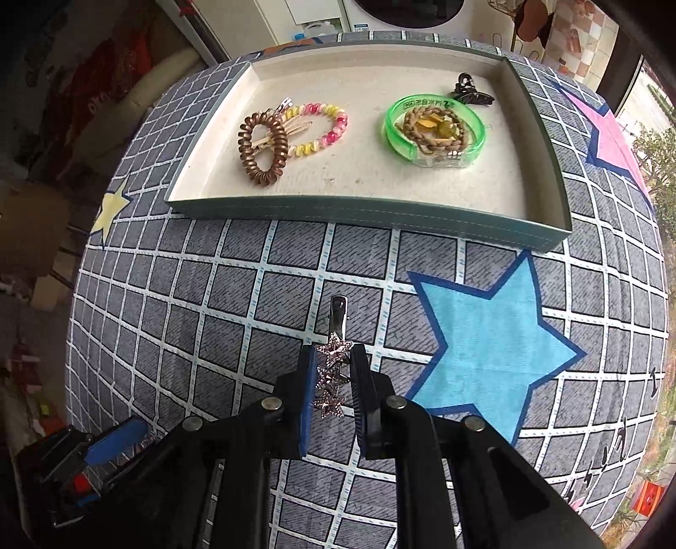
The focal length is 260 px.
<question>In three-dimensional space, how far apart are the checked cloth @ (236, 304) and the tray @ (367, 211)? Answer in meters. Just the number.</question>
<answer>0.108</answer>
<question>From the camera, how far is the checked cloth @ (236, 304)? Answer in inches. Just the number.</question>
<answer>6.8</answer>
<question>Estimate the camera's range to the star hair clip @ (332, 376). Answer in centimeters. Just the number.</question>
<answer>11.7</answer>
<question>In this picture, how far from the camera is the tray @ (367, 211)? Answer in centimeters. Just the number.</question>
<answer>14.3</answer>
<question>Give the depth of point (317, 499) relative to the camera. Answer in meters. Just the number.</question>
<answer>0.131</answer>
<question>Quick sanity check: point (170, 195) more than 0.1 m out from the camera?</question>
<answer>Yes.</answer>
